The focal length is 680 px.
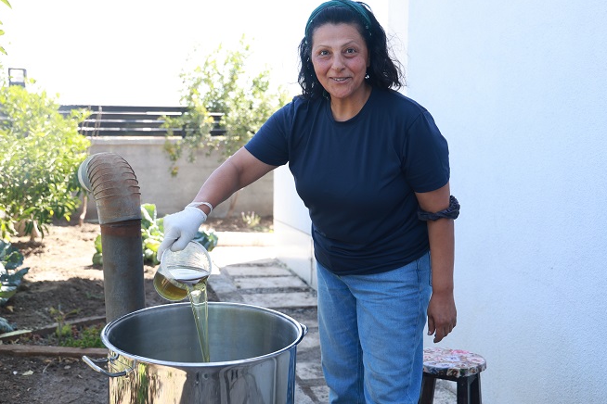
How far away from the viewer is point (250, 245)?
8.66 meters

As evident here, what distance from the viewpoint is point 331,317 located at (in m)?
2.49

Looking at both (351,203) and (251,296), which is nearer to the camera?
(351,203)

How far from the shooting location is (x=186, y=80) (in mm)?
11108

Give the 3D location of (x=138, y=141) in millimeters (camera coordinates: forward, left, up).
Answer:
(10515, 2518, 930)

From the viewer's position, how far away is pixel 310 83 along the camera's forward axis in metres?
2.44

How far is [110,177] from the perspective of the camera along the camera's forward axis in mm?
2739

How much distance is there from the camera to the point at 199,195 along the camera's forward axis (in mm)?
2424

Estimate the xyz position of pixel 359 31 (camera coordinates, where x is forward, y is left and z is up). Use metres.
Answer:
(2.22, -0.18, 0.55)

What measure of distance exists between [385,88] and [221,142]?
8.66m

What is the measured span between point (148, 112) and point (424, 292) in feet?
31.3

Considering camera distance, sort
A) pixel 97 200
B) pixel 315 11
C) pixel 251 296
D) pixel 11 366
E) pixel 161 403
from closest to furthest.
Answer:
pixel 161 403
pixel 315 11
pixel 97 200
pixel 11 366
pixel 251 296

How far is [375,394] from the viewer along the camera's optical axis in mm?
2296

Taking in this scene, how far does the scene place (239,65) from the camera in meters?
11.0

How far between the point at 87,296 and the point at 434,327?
3.77 metres

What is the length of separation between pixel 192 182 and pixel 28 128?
142 inches

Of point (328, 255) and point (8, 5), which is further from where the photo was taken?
point (8, 5)

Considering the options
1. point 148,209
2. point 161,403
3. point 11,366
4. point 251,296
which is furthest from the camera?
point 148,209

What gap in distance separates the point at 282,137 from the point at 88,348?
2.43 metres

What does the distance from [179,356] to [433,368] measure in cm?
94

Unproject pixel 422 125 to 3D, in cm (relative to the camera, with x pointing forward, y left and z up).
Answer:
(214, -37, 24)

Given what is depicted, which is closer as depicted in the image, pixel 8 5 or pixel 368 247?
pixel 368 247

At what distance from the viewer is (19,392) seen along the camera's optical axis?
3618 millimetres
